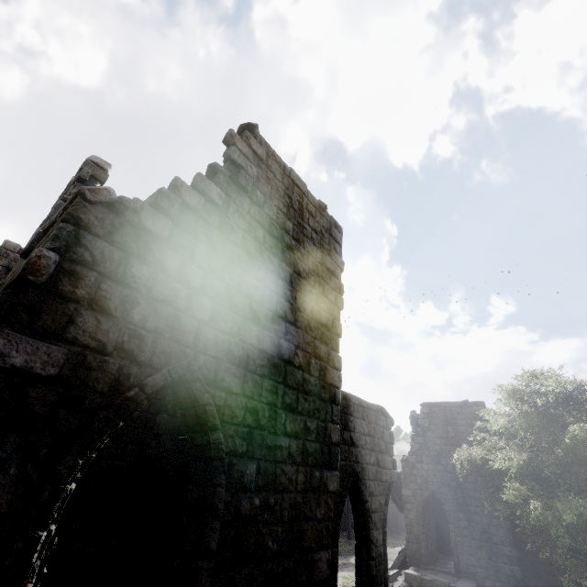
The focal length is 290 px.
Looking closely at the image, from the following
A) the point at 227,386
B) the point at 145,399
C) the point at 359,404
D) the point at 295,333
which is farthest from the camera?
the point at 359,404

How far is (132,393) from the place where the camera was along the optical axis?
10.9 ft

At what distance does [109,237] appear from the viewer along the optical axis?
3617mm

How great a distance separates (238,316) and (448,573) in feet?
74.7

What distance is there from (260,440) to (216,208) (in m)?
3.97

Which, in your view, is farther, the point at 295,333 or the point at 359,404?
the point at 359,404

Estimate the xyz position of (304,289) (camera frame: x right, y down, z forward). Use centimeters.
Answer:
(24, -10, 677)

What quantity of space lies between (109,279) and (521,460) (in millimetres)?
15842

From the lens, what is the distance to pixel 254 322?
17.2ft

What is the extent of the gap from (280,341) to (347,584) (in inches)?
732

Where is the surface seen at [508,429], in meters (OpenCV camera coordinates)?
(10.99, 6.96, 15.00)

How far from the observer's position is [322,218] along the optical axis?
8.42 m

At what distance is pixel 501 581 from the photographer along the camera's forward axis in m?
16.2

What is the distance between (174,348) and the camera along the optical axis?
12.9ft

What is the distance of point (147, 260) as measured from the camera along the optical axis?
12.9ft

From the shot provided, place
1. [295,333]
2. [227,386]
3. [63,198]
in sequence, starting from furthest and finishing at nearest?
1. [63,198]
2. [295,333]
3. [227,386]

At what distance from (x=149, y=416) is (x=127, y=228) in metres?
7.01

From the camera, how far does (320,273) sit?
298 inches

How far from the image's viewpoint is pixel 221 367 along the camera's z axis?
445 cm

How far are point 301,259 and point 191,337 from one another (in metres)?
3.57

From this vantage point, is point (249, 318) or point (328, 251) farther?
point (328, 251)

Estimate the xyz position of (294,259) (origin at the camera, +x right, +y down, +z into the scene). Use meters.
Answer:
(0.03, -0.79, 6.78)

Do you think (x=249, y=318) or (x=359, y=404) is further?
(x=359, y=404)
